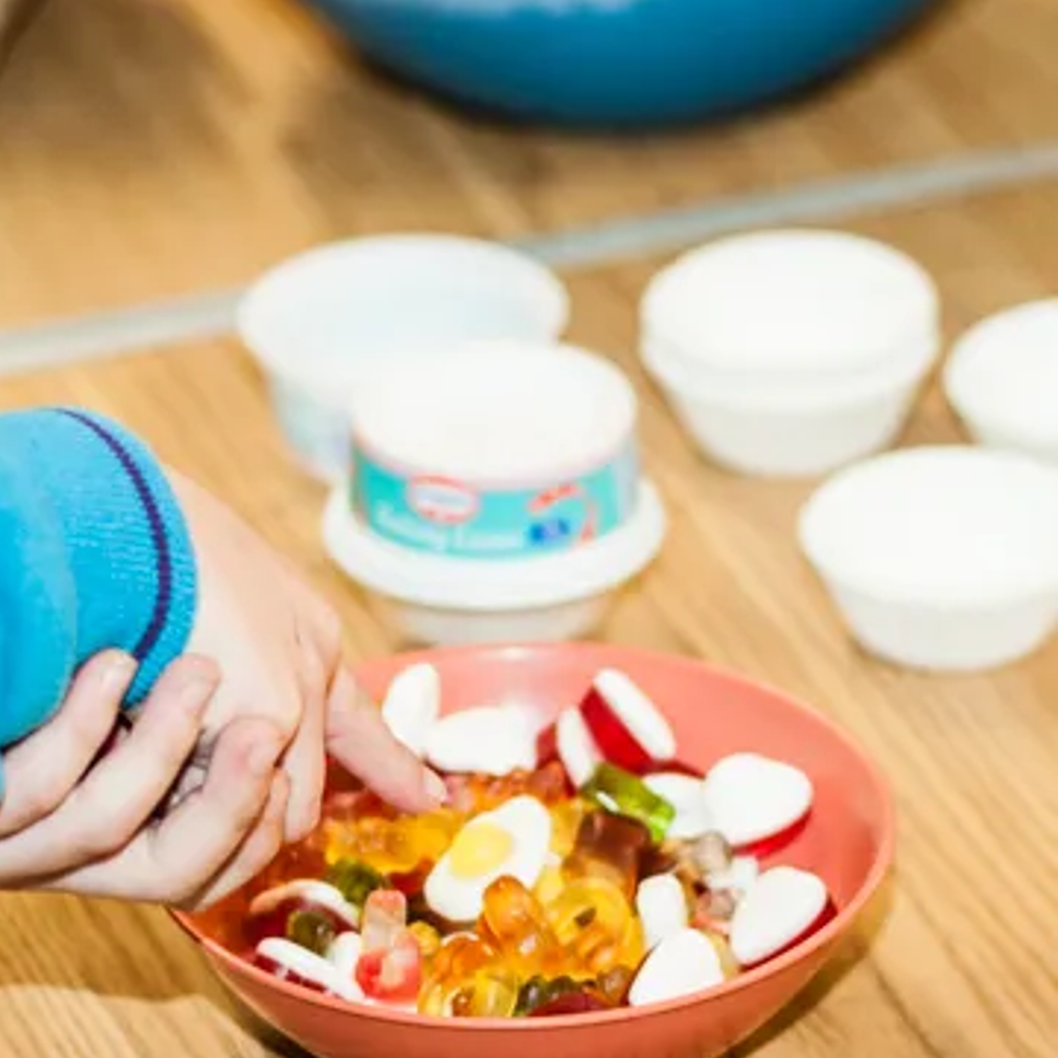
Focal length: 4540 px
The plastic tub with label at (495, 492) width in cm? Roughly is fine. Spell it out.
Seven centimetres.

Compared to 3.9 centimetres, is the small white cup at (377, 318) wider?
Yes.

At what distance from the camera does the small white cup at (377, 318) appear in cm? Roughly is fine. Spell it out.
One hundred seventeen centimetres.

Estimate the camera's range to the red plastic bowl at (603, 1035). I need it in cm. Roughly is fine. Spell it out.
Eighty-six centimetres.

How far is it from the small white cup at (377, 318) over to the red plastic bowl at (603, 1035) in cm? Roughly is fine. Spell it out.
Thirty-six centimetres.

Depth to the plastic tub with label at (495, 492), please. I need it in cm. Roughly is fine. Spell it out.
One hundred three centimetres.

